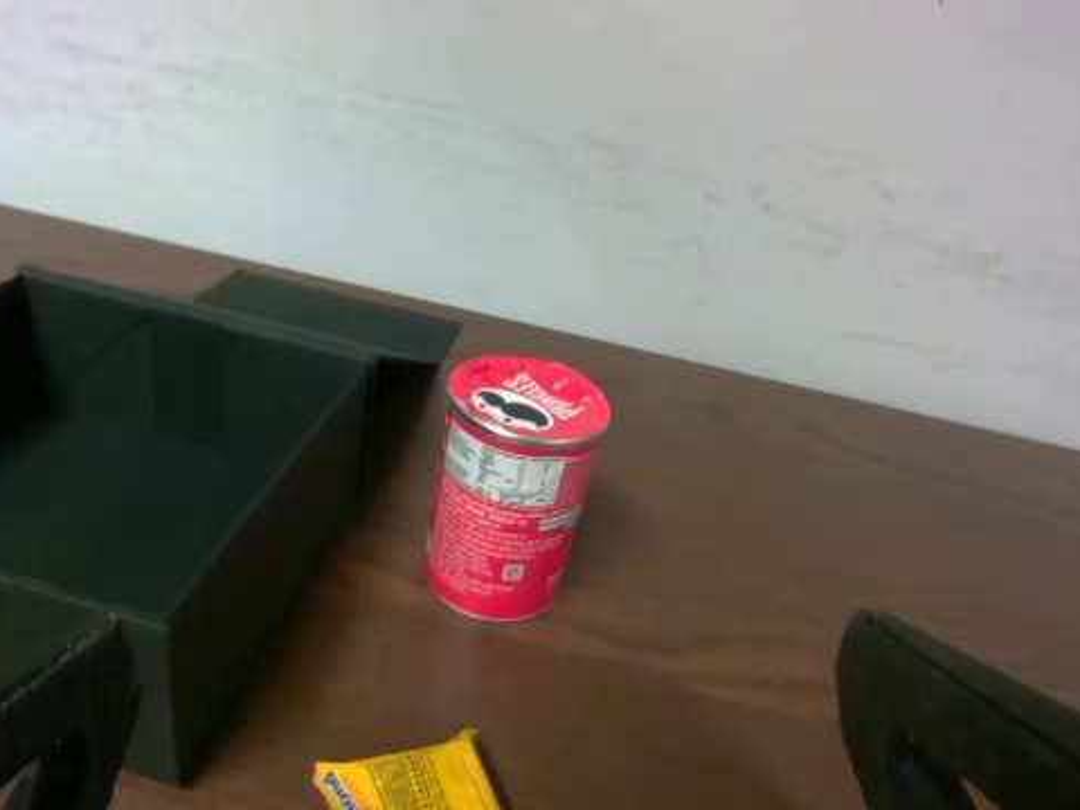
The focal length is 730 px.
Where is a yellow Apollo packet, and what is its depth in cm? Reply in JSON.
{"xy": [428, 777], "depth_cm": 23.2}
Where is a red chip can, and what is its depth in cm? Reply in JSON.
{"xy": [529, 415], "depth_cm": 30.2}
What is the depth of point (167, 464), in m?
0.385
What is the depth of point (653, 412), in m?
0.528
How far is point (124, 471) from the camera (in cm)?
37.4
